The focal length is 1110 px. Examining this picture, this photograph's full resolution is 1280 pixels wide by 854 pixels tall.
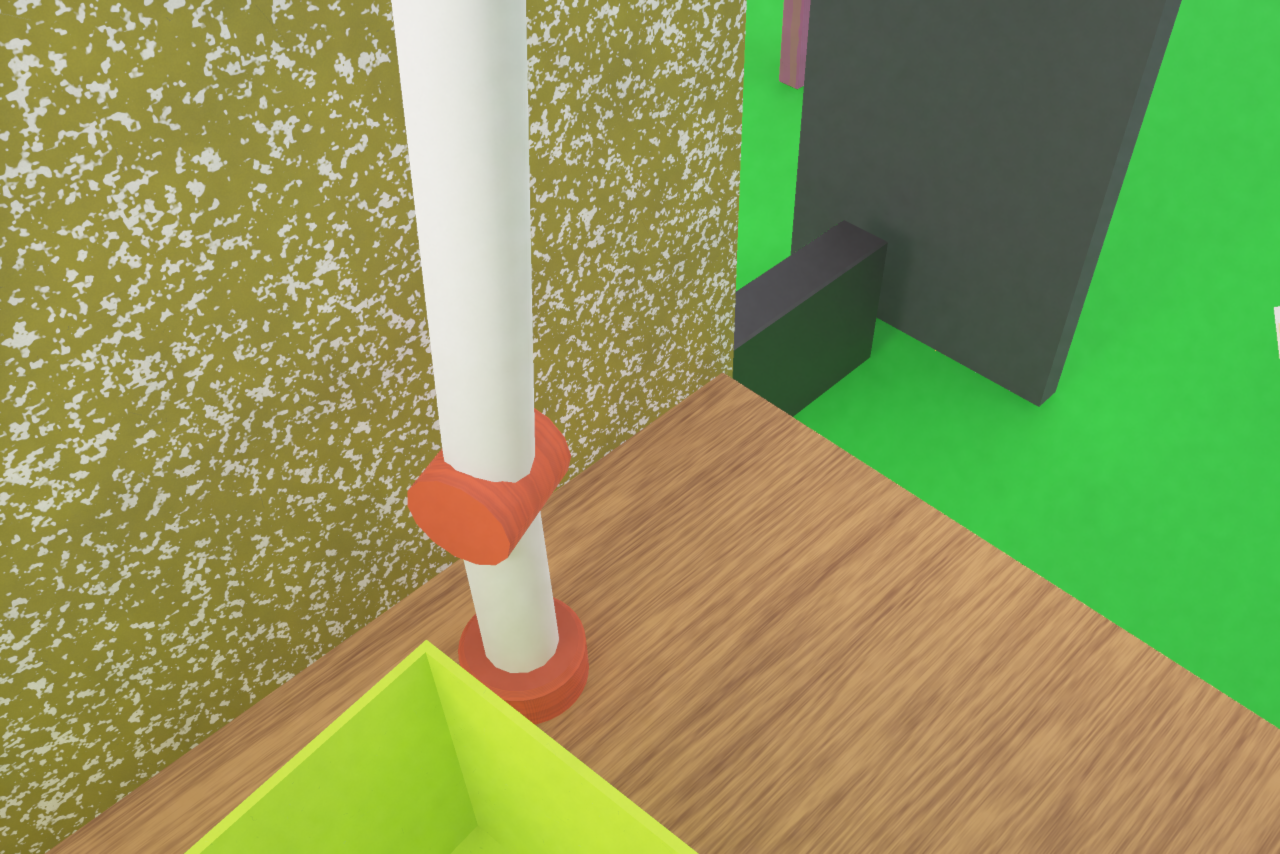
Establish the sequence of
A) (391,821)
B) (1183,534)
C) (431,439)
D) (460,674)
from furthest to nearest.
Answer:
1. (1183,534)
2. (431,439)
3. (391,821)
4. (460,674)

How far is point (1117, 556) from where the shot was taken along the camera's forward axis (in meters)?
1.657

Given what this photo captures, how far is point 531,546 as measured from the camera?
560mm

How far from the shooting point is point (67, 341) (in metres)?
0.458

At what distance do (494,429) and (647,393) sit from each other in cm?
31.4

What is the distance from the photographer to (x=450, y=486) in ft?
1.657

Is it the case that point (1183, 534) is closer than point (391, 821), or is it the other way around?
point (391, 821)

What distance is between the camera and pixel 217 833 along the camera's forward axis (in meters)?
0.425

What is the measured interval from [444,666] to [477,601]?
11.8cm

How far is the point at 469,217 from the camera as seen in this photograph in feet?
1.314

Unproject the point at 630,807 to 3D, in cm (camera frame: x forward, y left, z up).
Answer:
(42.7, 0.4, -14.7)

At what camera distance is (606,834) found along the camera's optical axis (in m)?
0.459

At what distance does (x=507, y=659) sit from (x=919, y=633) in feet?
0.828

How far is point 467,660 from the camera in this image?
2.081 feet

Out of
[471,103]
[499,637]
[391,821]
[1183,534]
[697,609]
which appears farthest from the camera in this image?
[1183,534]

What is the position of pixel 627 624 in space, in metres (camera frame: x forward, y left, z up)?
(0.690, 0.008, -0.123)

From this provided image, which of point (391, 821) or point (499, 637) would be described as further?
point (499, 637)

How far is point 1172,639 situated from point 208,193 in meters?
1.481

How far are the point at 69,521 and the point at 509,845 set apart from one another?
27.0 centimetres

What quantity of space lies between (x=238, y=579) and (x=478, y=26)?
364 millimetres

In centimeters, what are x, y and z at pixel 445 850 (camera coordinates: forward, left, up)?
(58.1, 10.2, -22.2)

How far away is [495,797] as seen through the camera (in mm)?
541
